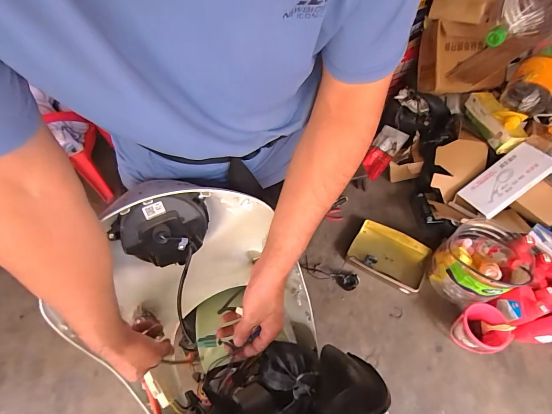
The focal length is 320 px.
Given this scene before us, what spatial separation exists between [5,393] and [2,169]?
4.629ft

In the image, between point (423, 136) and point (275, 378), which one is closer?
point (275, 378)

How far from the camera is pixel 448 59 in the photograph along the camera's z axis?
136.1 centimetres

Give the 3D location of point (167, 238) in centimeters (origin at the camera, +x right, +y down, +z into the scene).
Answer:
(-16.4, 4.8, 47.6)

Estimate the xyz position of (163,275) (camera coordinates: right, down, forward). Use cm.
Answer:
(-22.1, 13.4, 61.8)

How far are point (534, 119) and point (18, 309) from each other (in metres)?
2.389

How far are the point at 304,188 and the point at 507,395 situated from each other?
4.208 ft

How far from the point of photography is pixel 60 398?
1148mm

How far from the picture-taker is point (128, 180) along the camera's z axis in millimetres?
535

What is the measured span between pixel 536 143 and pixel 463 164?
27.8 centimetres

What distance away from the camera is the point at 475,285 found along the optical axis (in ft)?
3.547

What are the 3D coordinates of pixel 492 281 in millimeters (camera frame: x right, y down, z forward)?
(714, 247, 1042)

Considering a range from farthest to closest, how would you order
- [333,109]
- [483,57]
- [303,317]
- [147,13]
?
[483,57] > [303,317] > [333,109] > [147,13]

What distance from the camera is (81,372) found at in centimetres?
120.2

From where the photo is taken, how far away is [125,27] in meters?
0.208

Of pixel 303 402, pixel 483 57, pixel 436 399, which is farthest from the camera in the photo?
pixel 483 57

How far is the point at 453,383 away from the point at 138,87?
1.379m

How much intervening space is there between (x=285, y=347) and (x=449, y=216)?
3.679 ft

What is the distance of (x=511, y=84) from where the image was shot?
131.9 cm

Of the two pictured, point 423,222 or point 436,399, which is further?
point 423,222

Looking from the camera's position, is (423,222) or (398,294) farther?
(423,222)

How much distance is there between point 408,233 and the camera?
4.708ft

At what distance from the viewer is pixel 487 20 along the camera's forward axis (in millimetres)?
1343
